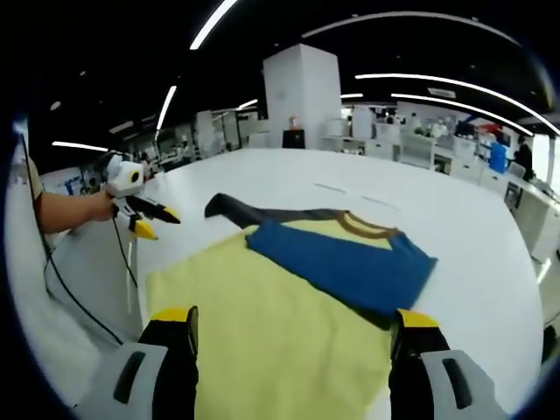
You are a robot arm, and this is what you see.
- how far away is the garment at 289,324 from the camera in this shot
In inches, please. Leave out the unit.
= 6.9
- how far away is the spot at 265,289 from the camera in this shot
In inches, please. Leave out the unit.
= 8.7
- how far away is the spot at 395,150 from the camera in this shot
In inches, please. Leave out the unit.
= 74.0
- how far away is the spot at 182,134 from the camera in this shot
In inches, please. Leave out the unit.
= 177.7
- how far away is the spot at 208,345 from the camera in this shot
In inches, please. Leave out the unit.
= 6.2
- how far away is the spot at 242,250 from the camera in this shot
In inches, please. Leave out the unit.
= 11.7
